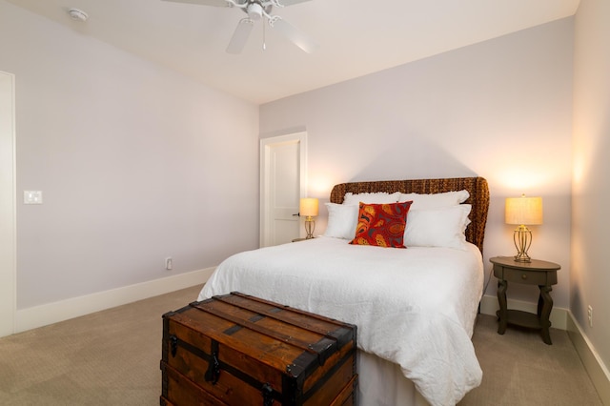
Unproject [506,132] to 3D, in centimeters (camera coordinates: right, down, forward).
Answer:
(189, -66, 267)

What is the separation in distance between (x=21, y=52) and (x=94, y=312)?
233cm

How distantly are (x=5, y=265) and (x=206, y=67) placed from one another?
2.63 metres

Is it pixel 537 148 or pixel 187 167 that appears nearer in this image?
pixel 537 148

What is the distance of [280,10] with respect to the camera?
2338 millimetres

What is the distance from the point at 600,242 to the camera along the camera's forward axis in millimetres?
1676

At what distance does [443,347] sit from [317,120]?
3.27 m

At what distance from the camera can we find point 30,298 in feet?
7.80

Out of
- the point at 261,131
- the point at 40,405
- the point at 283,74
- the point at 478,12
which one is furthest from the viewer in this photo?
the point at 261,131

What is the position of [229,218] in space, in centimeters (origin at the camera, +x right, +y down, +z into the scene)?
(-109, 23, 411)

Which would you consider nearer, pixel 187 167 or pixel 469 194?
pixel 469 194

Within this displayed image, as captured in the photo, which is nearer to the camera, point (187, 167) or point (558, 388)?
point (558, 388)

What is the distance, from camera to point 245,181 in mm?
4340

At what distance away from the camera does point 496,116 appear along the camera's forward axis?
8.93 feet

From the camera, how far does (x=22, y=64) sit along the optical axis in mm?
2342

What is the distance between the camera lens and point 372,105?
3.46m

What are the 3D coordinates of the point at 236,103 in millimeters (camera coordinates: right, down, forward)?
(-1004, -1468, 4203)

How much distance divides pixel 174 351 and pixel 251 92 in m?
3.50

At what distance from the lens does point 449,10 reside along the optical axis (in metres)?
2.31

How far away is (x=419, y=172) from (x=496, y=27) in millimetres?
1434

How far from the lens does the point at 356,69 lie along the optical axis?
10.9ft

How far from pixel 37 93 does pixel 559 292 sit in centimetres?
477

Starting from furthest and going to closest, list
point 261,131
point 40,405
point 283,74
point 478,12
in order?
point 261,131 → point 283,74 → point 478,12 → point 40,405
